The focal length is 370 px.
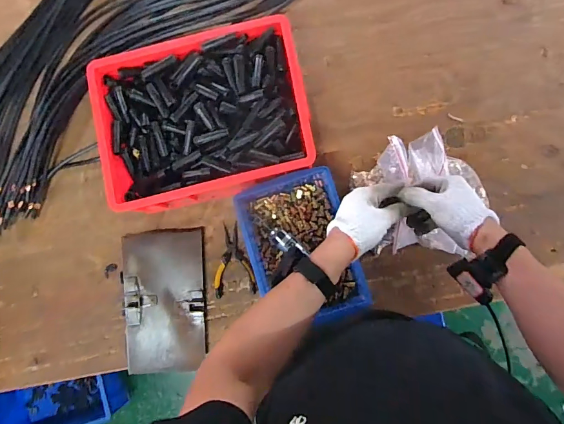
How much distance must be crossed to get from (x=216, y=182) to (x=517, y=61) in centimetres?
72.3

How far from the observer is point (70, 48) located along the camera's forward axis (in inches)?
35.94

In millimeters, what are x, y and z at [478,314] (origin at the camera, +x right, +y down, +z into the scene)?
(758, 394, 1440)

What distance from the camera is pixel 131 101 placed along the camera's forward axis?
2.484 feet

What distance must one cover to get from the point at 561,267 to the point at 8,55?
1359mm

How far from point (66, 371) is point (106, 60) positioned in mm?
697

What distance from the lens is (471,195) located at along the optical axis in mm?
554

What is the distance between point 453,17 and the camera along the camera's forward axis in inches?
33.47

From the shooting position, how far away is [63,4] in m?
0.905

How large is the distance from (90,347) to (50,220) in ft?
1.014

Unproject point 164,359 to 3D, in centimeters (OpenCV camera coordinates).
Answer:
(-25.7, 32.0, 81.4)

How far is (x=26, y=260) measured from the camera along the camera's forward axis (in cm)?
86.4

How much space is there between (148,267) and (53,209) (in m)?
0.276

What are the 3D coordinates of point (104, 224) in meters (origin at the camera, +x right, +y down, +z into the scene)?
(-0.412, 0.029, 0.865)

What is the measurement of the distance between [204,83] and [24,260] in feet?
1.929

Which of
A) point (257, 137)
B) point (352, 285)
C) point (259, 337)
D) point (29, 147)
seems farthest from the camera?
point (29, 147)

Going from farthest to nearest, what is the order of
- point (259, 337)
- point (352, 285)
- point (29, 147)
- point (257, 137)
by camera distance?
point (29, 147)
point (352, 285)
point (257, 137)
point (259, 337)

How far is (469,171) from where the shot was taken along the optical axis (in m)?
0.729

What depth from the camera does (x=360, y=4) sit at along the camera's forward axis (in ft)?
2.885

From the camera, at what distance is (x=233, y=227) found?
2.773 feet

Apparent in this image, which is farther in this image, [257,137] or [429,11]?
[429,11]

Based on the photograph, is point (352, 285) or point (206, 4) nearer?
point (352, 285)
